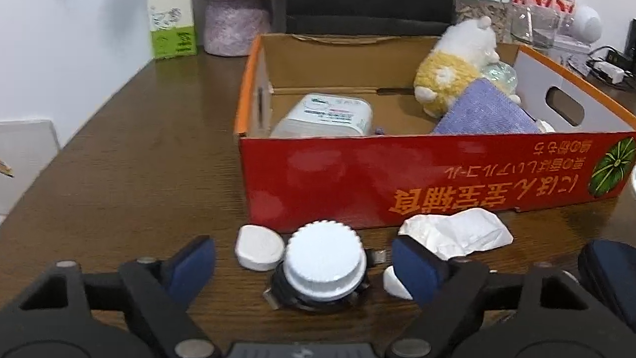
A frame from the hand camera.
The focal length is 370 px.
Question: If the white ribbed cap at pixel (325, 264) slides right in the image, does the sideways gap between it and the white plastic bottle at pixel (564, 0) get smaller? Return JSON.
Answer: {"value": "yes"}

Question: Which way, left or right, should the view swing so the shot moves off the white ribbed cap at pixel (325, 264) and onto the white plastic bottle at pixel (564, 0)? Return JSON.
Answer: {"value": "right"}

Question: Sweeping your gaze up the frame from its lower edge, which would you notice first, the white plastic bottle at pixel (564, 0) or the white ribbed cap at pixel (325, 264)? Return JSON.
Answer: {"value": "the white ribbed cap"}

